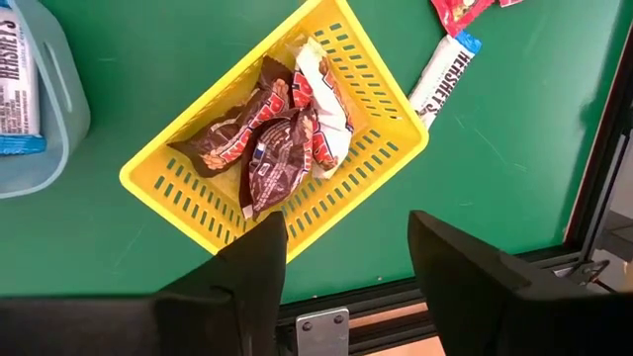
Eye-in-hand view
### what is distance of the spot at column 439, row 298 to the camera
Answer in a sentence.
The spot at column 439, row 298 appears at a camera distance of 8.5 cm.

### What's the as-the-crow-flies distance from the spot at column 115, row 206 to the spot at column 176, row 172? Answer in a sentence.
In the real scene, the spot at column 115, row 206 and the spot at column 176, row 172 are separated by 6.1 cm, point to point.

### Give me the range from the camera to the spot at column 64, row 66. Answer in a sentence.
Along the camera's viewing axis, the spot at column 64, row 66 is 16.2 cm out.

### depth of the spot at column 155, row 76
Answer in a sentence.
The camera's distance to the spot at column 155, row 76 comes out to 20.4 cm.

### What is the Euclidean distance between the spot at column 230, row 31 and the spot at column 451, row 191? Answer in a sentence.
The spot at column 230, row 31 and the spot at column 451, row 191 are 22.6 cm apart.

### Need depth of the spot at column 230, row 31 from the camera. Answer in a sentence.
The range from the camera to the spot at column 230, row 31 is 20.5 cm.

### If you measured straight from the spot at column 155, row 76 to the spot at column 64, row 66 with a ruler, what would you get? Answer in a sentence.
distance from the spot at column 155, row 76 to the spot at column 64, row 66 is roughly 5.0 cm

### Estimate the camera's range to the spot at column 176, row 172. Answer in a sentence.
Relative to the camera, the spot at column 176, row 172 sits at a depth of 20.5 cm.

